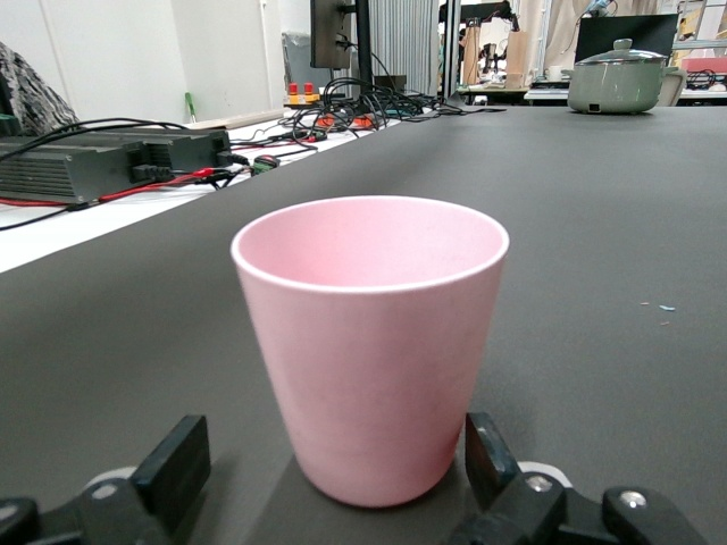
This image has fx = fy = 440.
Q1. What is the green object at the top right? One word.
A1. Pot

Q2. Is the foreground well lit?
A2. Yes, the foreground is evenly lit and clearly visible.

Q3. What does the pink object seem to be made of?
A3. It seems to be made of matte plastic.

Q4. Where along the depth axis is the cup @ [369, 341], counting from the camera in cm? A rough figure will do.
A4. The cup @ [369, 341] is at a depth of 10 cm.

